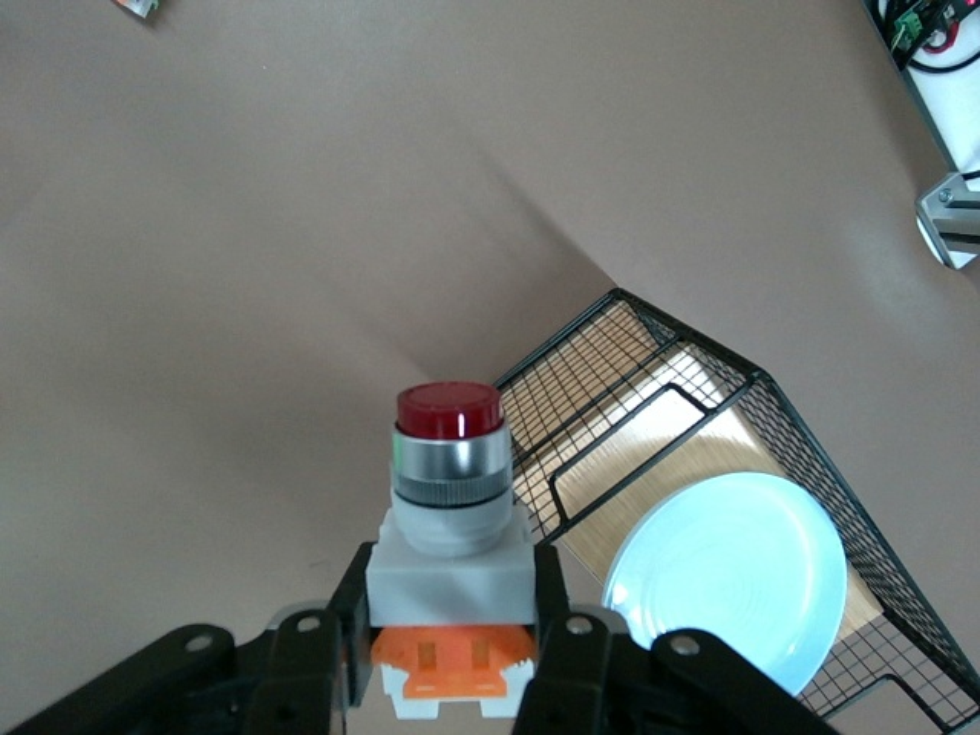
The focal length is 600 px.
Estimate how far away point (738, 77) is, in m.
0.48
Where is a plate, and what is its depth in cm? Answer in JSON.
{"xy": [737, 559], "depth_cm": 43.1}
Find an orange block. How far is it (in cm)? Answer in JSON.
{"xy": [447, 659], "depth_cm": 13.4}
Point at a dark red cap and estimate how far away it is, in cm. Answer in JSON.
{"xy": [434, 409], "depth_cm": 12.9}
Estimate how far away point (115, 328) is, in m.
0.50
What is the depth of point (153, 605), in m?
0.58
